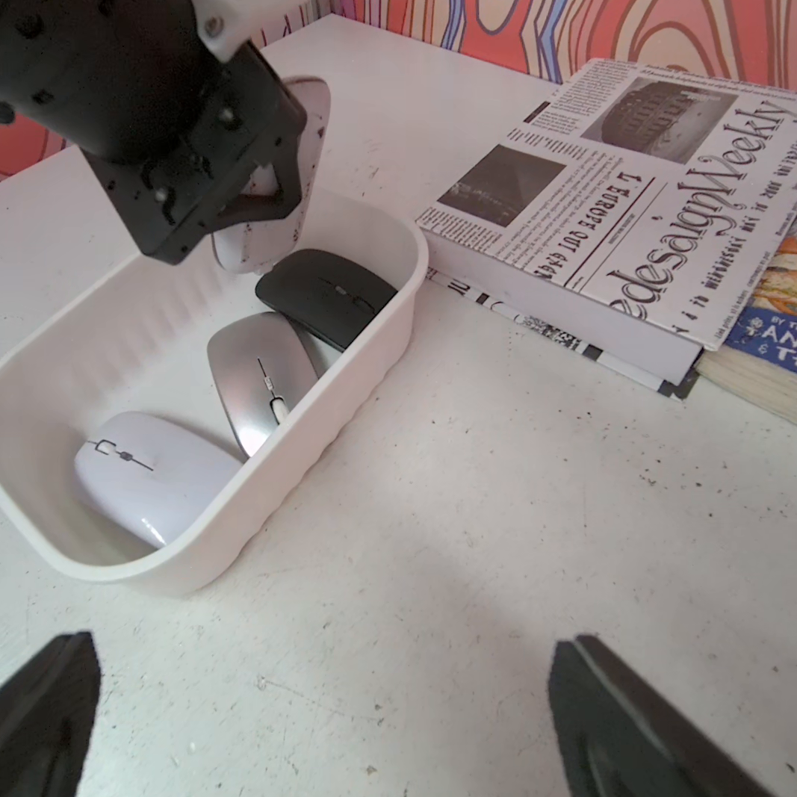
### Suppose a sheet of paper hides the photo's left half. Would most of the white mouse near (151, 471) be hidden?
yes

### If a hook dragged the white mouse near (151, 471) horizontally until it lined up with the picture's centre, would it move right or left?
right

